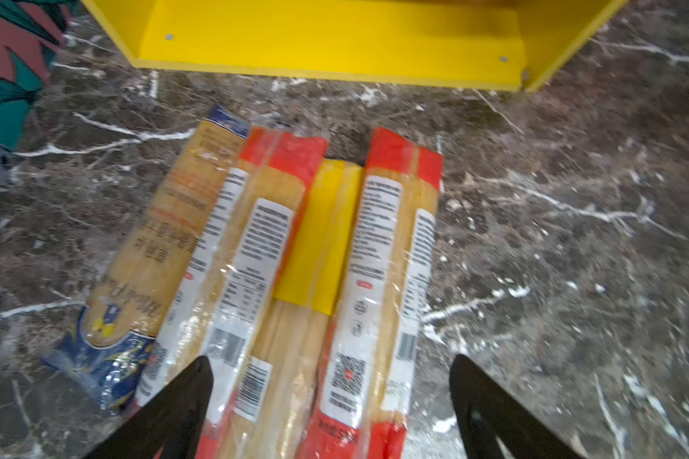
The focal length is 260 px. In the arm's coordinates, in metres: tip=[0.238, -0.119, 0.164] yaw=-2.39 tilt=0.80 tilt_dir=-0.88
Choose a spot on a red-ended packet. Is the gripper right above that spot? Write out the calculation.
Red-ended packet: pixel (357, 426)
Where the gripper would land: (319, 339)
Error right in the picture ≈ 0.028 m
Error up in the picture ≈ -0.054 m
Picture right, in the arm's axes = (cos(yaw), sin(yaw)) = (cos(-2.39), sin(-2.39)) = (-0.731, -0.683)
Picture up, in the arm's axes = (-sin(yaw), cos(yaw)) = (0.683, -0.731)
Move = error right × picture right + error up × picture up = 0.028 × (-0.731, -0.683) + (-0.054) × (0.683, -0.731) = (-0.057, 0.020) m
Goal = tip + move = (0.238, -0.119) + (-0.057, 0.020) = (0.181, -0.099) m
Length of the move = √((-0.057)² + 0.020²) = 0.060 m
Lined up (within 0.02 m)? 0.060 ≥ 0.02, so no
